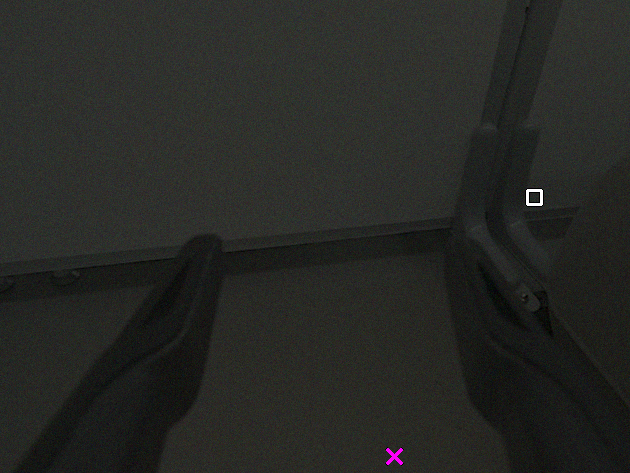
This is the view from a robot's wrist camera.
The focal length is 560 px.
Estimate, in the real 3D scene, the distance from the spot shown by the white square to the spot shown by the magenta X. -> ~48.2 cm.
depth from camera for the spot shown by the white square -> ~88.0 cm.
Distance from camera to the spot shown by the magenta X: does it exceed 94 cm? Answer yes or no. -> No.
